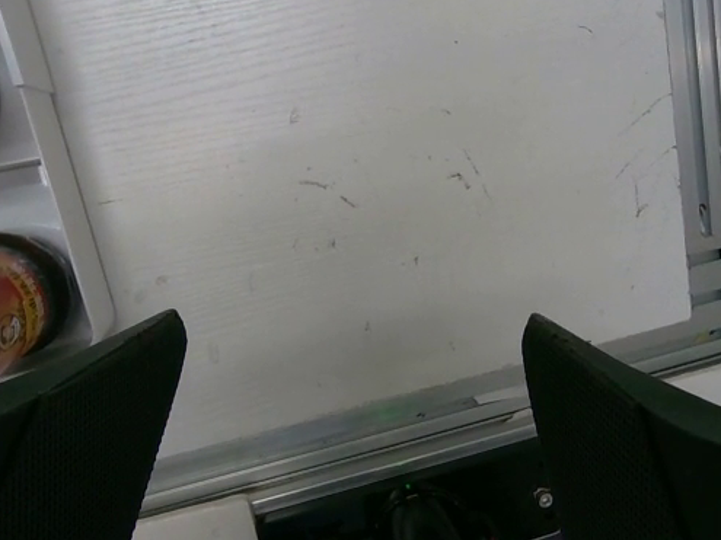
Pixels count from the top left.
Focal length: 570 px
Operator: Depth estimate for the spot at pixel [452, 235], please. (in cm) Roughly is fine.
Robot: 35 cm
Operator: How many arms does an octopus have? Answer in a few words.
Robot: Eight arms
Operator: How far into the scene is the spot at pixel [37, 508], counting from the camera, in cm? Roughly is fine.
Robot: 9 cm
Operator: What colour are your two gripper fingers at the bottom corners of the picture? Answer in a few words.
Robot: Black
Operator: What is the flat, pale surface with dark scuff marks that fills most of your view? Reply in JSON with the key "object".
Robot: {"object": "tabletop"}
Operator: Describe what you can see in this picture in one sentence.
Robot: My two gripper fingers are above a scuffed, empty work surface edged with metal rails, with part of a tray holding a round item with a colourful label at the left.
Operator: Is the spot at pixel [219, 69] less than 60 cm from the camera?
Robot: yes
